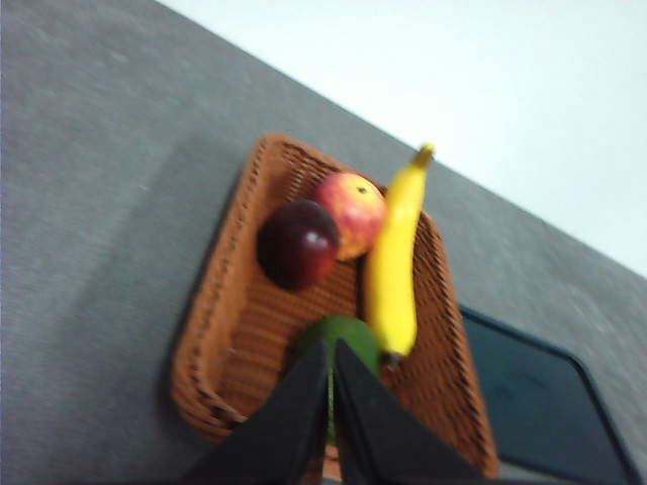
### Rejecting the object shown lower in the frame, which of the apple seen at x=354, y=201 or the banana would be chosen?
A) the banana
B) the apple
B

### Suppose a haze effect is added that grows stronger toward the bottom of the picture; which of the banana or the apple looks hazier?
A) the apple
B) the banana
B

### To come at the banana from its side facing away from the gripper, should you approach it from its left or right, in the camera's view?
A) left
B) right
B

